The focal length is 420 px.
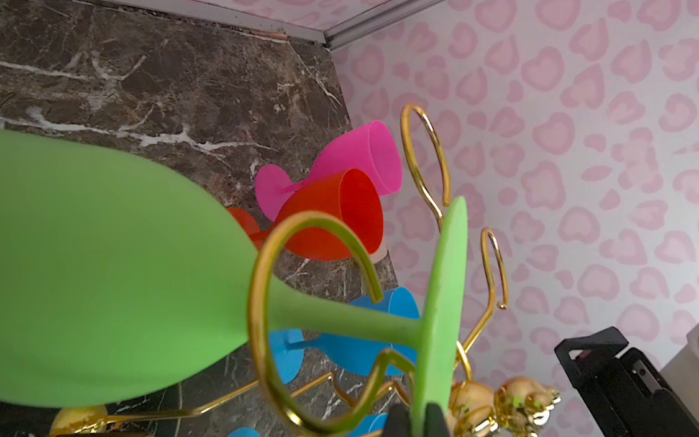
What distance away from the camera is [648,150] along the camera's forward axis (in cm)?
64.3

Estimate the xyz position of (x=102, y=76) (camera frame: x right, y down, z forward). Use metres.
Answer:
(-0.218, -0.122, 0.405)

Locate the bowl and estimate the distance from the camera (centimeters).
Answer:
(23, 267), 12.3 centimeters

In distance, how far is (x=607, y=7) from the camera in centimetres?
61.1

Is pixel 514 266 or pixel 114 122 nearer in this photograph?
pixel 114 122

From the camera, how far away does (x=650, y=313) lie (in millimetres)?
710

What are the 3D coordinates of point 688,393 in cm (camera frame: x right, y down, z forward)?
(27.8, 13.4, 31.4)

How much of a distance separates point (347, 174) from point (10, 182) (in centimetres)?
31.2

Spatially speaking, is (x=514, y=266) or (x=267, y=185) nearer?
(x=267, y=185)

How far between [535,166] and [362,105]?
36.4 cm

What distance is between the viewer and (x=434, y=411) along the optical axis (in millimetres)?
88

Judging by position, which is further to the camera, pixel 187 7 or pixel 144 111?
pixel 187 7

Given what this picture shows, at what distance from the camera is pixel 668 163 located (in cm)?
63.5

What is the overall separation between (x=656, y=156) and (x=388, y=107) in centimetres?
49.9

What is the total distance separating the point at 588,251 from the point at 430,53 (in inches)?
18.17

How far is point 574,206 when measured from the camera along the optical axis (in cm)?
72.3

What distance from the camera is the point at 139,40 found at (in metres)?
0.44

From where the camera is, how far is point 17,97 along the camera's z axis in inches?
13.65
